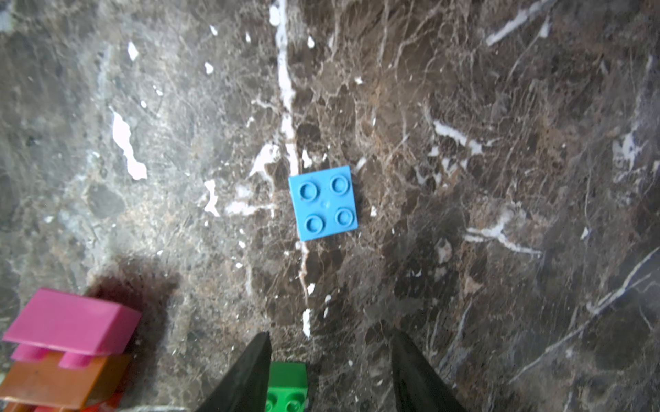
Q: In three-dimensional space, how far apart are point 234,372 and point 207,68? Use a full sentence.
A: distance from point 234,372 to point 207,68 is roughly 5.0 inches
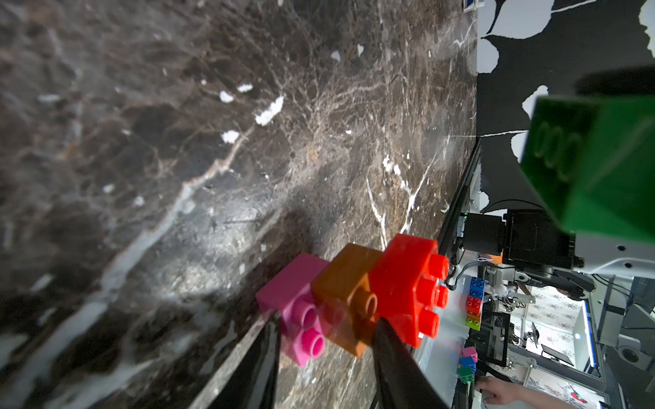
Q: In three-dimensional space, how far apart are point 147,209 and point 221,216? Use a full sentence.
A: distance from point 147,209 to point 221,216 is roughly 0.9 inches
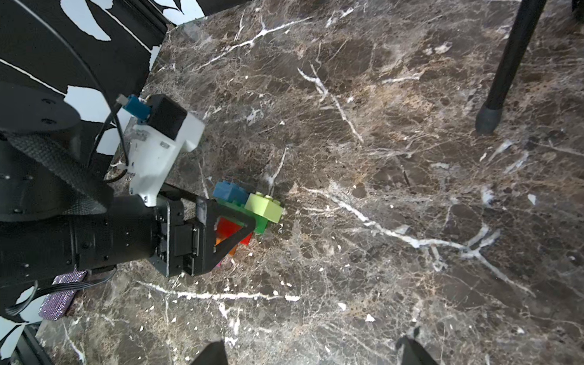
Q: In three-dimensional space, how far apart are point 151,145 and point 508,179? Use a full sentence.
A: distance from point 151,145 to point 508,179 is roughly 12.3 inches
